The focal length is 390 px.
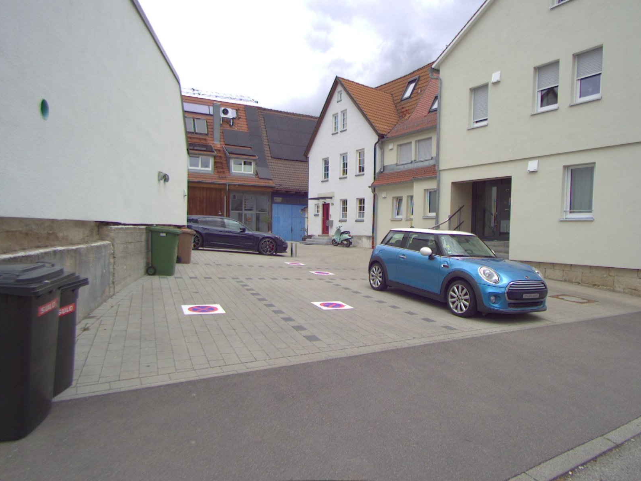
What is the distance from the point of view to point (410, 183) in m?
19.1

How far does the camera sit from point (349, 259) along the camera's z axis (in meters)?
15.3

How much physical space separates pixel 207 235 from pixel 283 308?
1026cm

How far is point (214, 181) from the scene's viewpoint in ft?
99.1

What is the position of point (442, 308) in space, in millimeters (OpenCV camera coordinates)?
(2162, 1159, 6914)

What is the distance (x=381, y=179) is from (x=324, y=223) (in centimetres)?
650

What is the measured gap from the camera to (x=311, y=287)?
829 centimetres

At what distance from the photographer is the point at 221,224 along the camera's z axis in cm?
1596

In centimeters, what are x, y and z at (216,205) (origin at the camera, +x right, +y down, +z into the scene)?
(-817, -264, 3110)

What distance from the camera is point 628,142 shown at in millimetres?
9666

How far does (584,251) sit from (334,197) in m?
15.8

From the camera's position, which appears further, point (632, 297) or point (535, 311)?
point (632, 297)

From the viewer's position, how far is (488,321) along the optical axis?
6.19m

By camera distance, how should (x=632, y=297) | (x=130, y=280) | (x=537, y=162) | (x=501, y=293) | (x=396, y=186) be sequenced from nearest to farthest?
(x=501, y=293) → (x=130, y=280) → (x=632, y=297) → (x=537, y=162) → (x=396, y=186)

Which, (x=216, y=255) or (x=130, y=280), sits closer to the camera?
(x=130, y=280)

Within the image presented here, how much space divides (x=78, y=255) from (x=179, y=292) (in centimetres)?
199

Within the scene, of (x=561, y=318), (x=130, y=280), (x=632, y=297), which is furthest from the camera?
(x=632, y=297)

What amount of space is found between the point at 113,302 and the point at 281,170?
95.4ft

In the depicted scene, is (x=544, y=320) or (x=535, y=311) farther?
(x=535, y=311)

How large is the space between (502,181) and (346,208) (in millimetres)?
10932

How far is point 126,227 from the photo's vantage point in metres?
7.59

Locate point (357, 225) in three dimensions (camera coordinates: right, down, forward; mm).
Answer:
(2168, -833, 22738)

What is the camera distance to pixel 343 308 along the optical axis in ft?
21.7
